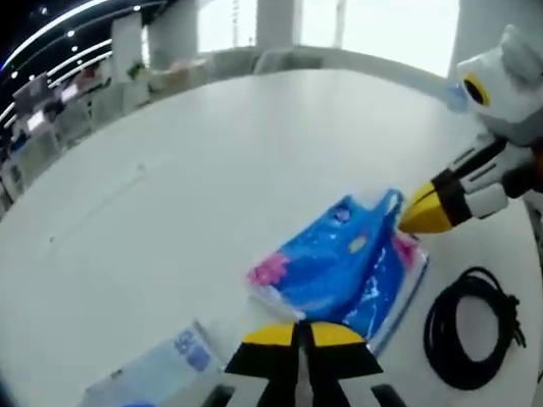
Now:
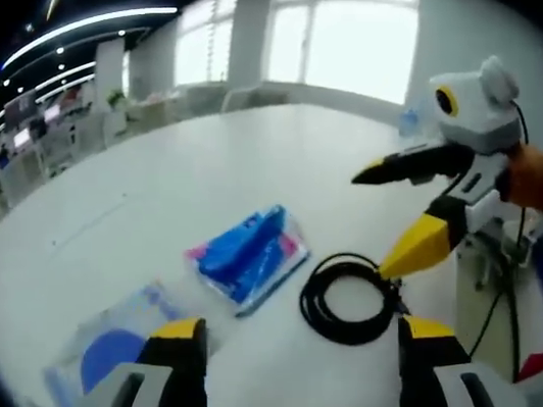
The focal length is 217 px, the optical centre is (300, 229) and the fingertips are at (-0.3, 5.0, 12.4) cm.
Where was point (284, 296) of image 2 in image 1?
[408, 331]
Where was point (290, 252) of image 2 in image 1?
[409, 262]
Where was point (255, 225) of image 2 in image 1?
[356, 220]
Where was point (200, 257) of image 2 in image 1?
[277, 280]
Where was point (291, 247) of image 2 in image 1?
[407, 254]
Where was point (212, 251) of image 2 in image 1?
[296, 268]
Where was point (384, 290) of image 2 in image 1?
[498, 310]
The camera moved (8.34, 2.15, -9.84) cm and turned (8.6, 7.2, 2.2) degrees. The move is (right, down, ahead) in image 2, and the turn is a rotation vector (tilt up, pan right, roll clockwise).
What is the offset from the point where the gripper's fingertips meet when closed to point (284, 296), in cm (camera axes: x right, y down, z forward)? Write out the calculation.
Match in image 1: (408, 331)
Lens distortion: too large to triangulate
Depth by eye ≈ 22.7 cm
Right of the camera ≈ -1.8 cm
Down from the camera ≈ 7.2 cm
From the fingertips = (right, down, depth) − fingertips = (-1.8, 7.2, 22.7) − (-0.3, 5.0, 12.4) = (-1.5, 2.2, 10.3) cm
Between the fingers? no
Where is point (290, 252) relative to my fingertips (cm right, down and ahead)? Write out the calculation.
Match in image 1: (409, 262)
Lens distortion: too large to triangulate
Depth by eye ≈ 26.8 cm
Right of the camera = (x − centre x) × depth ÷ focal length = (290 − 300) × 26.8 ÷ 217 = -1.2 cm
Down from the camera = (y − centre y) × depth ÷ focal length = (252 − 229) × 26.8 ÷ 217 = 2.8 cm
From the fingertips = (right, down, depth) − fingertips = (-1.2, 2.8, 26.8) − (-0.3, 5.0, 12.4) = (-0.9, -2.2, 14.4) cm
Between the fingers? no
